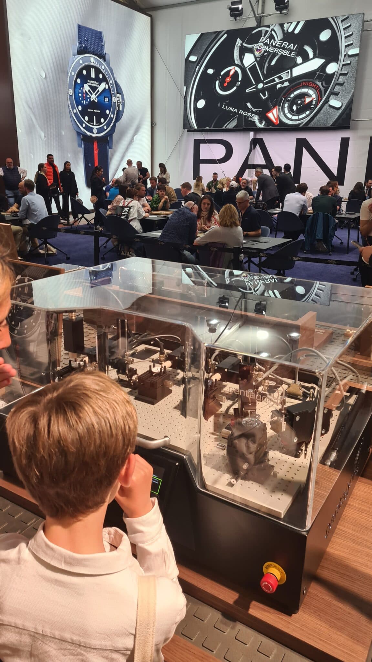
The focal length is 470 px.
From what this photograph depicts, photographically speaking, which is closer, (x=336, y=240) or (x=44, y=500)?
(x=44, y=500)

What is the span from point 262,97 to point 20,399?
1167 centimetres

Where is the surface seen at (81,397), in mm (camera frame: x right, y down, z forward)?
(-149, 95, 676)

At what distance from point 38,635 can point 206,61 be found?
43.9ft

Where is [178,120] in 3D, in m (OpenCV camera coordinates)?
(-0.21, -5.82, 13.05)

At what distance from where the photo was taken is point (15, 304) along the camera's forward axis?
163 cm

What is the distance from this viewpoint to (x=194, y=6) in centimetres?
1212

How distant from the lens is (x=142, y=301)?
1.74 m

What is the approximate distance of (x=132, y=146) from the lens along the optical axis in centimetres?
1288

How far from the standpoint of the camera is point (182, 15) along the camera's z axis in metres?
12.3

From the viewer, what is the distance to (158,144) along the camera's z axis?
1361 cm

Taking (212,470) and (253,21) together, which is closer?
(212,470)

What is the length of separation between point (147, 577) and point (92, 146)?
39.1 ft

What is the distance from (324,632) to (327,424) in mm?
445

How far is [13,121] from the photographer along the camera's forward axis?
30.5 ft

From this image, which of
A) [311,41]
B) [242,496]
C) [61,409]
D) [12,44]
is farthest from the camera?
[311,41]

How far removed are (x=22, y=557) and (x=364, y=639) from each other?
77cm

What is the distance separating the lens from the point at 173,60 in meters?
12.7

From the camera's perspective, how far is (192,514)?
1150 millimetres

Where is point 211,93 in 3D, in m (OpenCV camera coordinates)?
(0.64, -6.05, 12.05)

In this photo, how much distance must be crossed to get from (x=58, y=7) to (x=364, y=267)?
29.9ft

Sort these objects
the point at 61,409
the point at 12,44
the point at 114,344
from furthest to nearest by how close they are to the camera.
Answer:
1. the point at 12,44
2. the point at 114,344
3. the point at 61,409

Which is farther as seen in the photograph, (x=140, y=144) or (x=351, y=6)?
(x=140, y=144)
